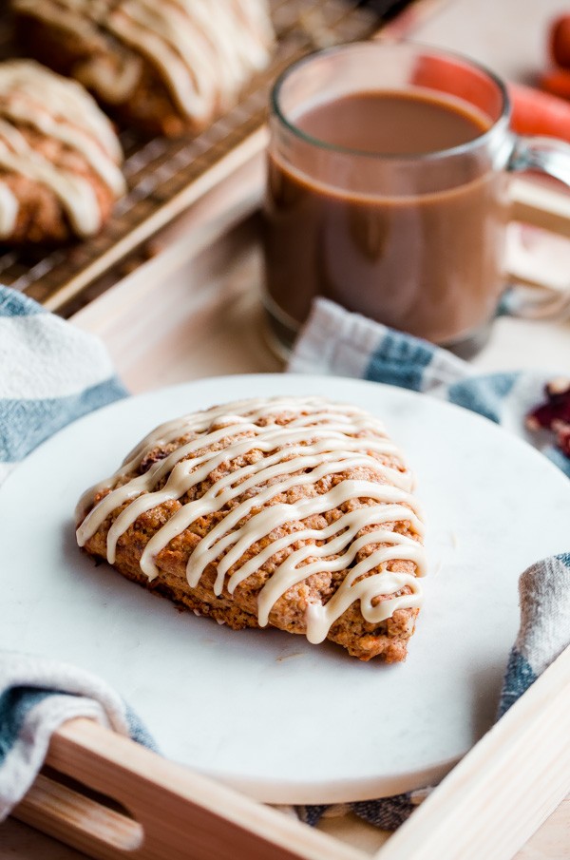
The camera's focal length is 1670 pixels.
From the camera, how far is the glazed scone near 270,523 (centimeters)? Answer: about 48.0 centimetres
